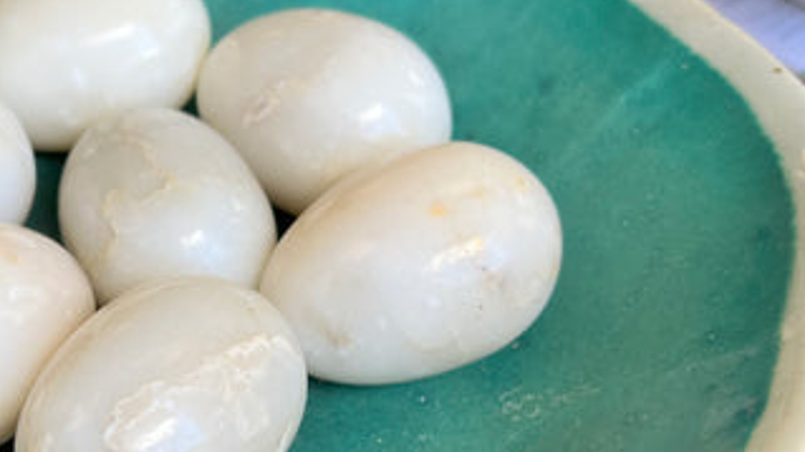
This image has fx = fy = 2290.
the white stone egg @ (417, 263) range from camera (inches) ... 17
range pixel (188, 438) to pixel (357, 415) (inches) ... 2
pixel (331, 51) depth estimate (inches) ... 19
